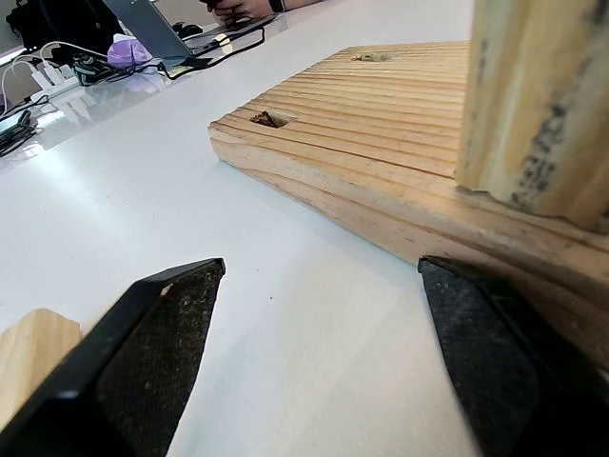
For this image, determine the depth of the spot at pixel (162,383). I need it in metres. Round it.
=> 0.06
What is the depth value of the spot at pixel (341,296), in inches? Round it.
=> 5
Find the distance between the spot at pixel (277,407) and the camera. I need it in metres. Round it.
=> 0.09
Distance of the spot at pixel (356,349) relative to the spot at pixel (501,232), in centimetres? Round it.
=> 6
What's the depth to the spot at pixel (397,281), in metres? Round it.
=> 0.12
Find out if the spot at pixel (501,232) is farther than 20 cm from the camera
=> No.
